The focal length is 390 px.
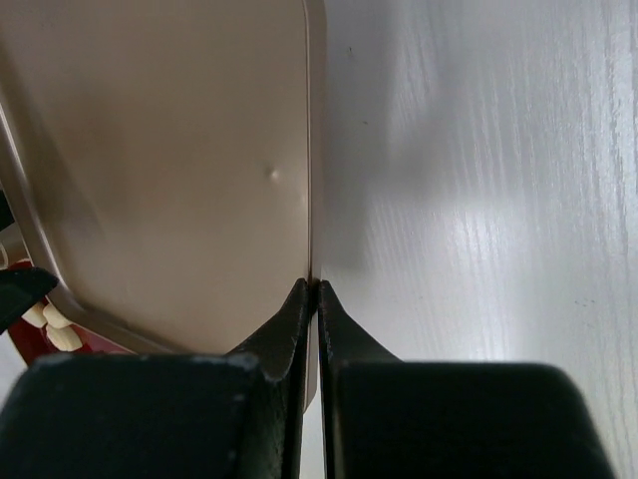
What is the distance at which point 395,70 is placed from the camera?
0.512ft

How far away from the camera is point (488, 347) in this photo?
0.20 meters

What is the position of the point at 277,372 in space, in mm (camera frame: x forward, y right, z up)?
(67, -7, -23)

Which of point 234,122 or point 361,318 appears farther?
point 361,318

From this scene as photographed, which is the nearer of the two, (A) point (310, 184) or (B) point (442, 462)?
(B) point (442, 462)

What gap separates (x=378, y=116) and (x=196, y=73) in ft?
0.24

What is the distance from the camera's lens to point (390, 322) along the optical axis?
219mm

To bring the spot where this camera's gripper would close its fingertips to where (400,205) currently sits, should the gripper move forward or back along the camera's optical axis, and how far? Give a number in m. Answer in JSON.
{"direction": "forward", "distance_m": 0.033}

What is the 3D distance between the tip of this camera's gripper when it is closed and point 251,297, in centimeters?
3.4

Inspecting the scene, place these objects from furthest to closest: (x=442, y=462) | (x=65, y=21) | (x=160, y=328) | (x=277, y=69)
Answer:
(x=160, y=328)
(x=65, y=21)
(x=277, y=69)
(x=442, y=462)

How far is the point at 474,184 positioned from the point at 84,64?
178 millimetres

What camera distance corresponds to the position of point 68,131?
19.2 centimetres

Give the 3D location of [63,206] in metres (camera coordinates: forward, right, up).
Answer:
(0.212, -0.141, 0.018)

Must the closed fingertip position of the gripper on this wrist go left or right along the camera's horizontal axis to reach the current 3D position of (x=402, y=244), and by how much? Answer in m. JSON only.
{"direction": "right", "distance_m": 0.043}

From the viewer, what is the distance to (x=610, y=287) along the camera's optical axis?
161 mm

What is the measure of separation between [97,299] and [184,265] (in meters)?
0.09

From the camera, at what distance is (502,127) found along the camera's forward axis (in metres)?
0.15

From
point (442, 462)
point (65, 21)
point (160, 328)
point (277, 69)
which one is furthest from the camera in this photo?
point (160, 328)

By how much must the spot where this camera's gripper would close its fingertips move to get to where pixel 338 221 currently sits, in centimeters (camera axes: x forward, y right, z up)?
(5.1, 1.2, 2.7)

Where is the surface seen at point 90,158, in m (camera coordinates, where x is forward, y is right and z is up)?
(0.191, -0.113, 0.040)

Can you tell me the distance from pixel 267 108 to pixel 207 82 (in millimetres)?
28

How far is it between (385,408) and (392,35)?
0.15 m

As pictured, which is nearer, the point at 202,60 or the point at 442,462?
the point at 442,462

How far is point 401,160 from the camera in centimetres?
17.2

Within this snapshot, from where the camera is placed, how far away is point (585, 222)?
15.3cm

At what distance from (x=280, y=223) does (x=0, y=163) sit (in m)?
0.18

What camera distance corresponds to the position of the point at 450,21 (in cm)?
14.1
